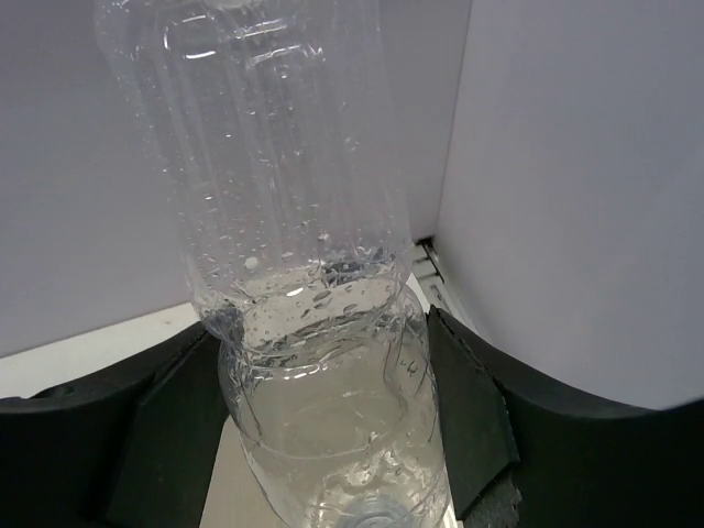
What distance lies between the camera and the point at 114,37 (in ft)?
1.034

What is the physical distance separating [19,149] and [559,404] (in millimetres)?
436

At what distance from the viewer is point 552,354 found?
16.52 inches

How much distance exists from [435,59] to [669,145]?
23.8 centimetres

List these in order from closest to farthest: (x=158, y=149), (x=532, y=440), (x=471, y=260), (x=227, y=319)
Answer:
(x=532, y=440)
(x=227, y=319)
(x=158, y=149)
(x=471, y=260)

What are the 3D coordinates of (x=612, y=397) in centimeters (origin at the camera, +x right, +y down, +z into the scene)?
(21.5, 10.5, 35.3)

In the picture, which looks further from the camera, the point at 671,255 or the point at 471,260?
the point at 471,260

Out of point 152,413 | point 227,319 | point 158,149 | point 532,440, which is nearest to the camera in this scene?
point 532,440

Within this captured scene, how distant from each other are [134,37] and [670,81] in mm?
353

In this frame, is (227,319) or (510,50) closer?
(227,319)

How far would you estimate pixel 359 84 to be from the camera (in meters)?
0.398

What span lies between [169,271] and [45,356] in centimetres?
19.5

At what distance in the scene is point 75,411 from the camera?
0.062 metres

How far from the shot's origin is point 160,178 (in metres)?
0.413

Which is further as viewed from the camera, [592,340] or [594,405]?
[592,340]

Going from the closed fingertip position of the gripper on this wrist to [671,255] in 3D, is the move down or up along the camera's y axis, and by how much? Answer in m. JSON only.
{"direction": "up", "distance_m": 0.026}

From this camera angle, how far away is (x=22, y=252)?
0.425 meters

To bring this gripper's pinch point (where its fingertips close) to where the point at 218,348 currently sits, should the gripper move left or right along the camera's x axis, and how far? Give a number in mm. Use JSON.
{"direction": "left", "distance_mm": 33}

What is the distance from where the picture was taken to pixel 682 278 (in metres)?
0.262

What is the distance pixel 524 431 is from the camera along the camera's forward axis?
67 millimetres

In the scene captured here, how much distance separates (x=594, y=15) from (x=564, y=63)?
0.036 metres

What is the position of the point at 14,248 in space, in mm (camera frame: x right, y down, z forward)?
(-333, -22, 419)

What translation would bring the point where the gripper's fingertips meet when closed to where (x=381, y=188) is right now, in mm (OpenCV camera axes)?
(39, -111, 348)

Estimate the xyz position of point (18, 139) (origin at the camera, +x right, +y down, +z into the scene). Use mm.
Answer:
(-272, -107, 346)

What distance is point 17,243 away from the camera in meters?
0.416

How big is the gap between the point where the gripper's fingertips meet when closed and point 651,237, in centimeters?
23.8
